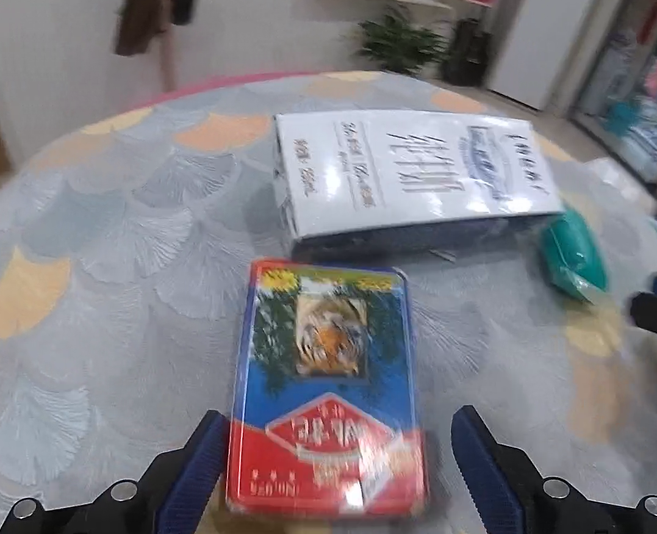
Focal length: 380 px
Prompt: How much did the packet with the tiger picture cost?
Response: I can't tell its price from the photo.

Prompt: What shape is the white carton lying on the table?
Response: A rectangular box

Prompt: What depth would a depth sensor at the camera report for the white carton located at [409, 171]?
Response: around 13.1 centimetres

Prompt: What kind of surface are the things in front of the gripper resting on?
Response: They are on a rounded tabletop with a grey, scallop-patterned covering that has some yellow and orange patches.

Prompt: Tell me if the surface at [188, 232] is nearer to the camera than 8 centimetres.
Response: no

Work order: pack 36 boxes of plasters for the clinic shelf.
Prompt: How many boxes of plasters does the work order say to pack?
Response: 36 boxes

